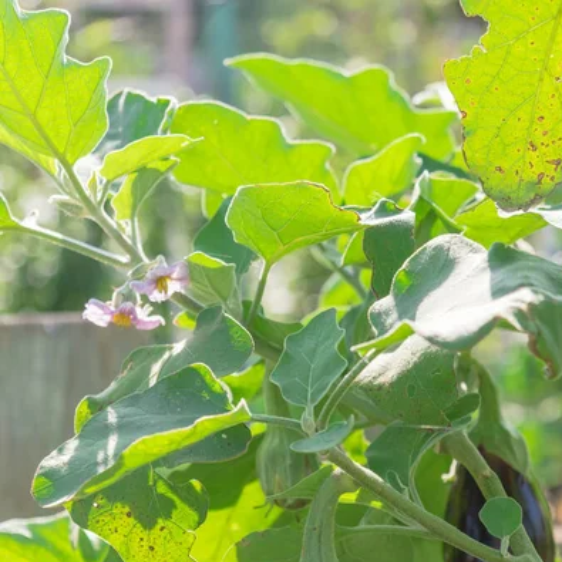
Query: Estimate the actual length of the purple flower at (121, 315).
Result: 4.3 centimetres
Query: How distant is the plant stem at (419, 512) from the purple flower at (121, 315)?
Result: 21.4 centimetres
